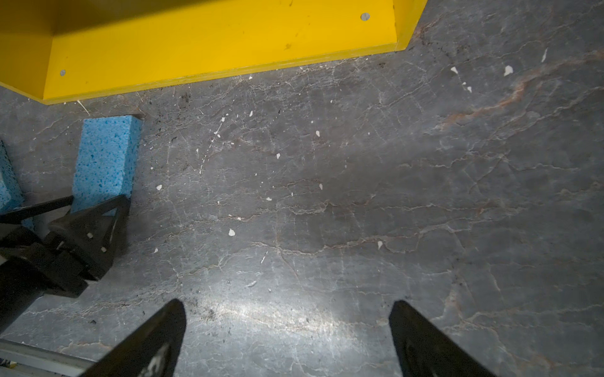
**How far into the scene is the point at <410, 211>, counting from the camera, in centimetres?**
21.0 centimetres.

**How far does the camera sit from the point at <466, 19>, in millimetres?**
226 millimetres.

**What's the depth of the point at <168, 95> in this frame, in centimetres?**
28.2 centimetres.

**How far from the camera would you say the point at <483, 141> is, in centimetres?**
20.6 centimetres.

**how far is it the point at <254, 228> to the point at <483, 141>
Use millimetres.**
247 millimetres.

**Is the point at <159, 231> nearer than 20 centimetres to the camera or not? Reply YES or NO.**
NO.

